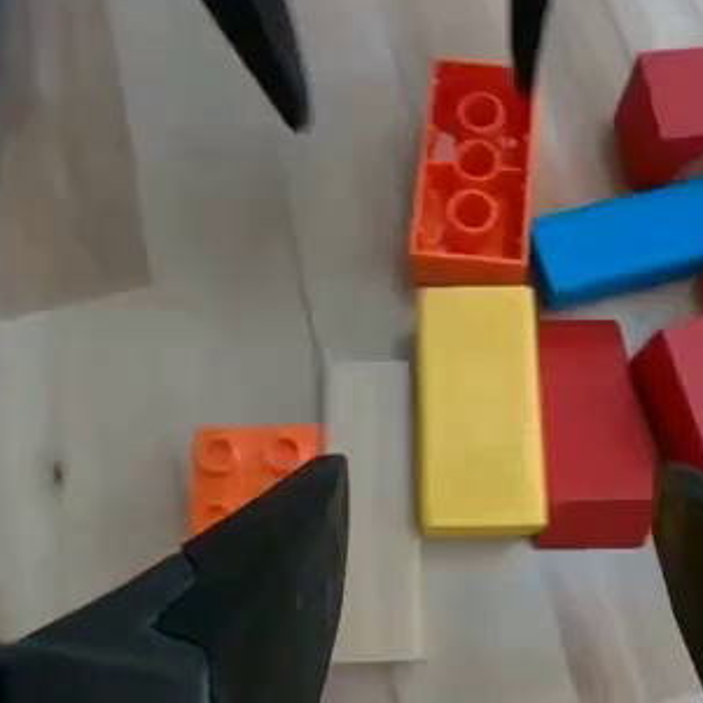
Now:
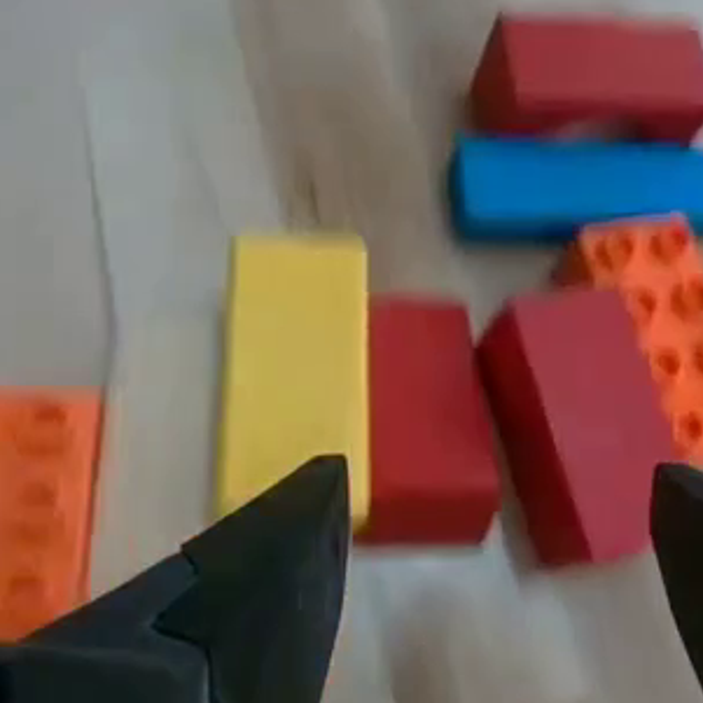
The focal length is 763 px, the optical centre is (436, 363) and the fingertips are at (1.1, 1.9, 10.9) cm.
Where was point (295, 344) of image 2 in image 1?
[477, 381]
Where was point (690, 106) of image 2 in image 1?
out of view
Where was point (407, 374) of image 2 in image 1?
[572, 398]
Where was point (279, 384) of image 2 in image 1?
[465, 415]
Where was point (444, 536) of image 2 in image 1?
[612, 537]
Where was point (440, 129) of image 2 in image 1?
[590, 169]
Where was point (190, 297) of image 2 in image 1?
[382, 344]
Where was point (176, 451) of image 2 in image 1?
[379, 467]
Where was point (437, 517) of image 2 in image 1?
[606, 521]
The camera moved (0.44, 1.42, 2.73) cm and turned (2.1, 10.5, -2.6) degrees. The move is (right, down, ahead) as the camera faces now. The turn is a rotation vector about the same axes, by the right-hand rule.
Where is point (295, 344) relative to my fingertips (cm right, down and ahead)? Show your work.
Match in image 1: (477, 381)
Lens distortion: small
Without the rotation = (477, 381) rotated by (-2.1, -10.5, 2.6) degrees = (335, 408)
Parallax in y = 408 - 344 = 64 px
Pixels from centre = 408 - 363 = 45 px
Depth = (focal length × move down - pixels from centre × move ahead) / parallax = (763 × 1.42 - 45 × 2.73) / 64 = (1083.46 - 122.85) / 64 = 960.61 / 64 = 15.0 cm
Right of the camera = (x - centre x) × depth / focal length = (295 - 436) × 15.0 / 763 = -2.8 cm
Down from the camera = (y - centre y) × depth / focal length = (344 - 363) × 15.0 / 763 = -0.4 cm
From the fingertips = (right, down, depth) - fingertips = (-2.8, -0.4, 15.0) - (1.1, 1.9, 10.9) = (-3.9, -2.3, 4.1) cm
Would closing now pinch that exact spot? no
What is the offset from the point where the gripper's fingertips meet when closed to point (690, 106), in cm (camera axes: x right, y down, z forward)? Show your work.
Match in image 1: out of view, so can't triangulate
Depth by eye ≈ 20.3 cm
Right of the camera = (x - centre x) × depth / focal length = (690 - 436) × 20.3 / 763 = 6.8 cm
Down from the camera = (y - centre y) × depth / focal length = (106 - 363) × 20.3 / 763 = -6.8 cm
From the fingertips = (right, down, depth) - fingertips = (6.8, -6.8, 20.3) - (1.1, 1.9, 10.9) = (5.7, -8.7, 9.4) cm
Would closing now pinch that exact spot? no
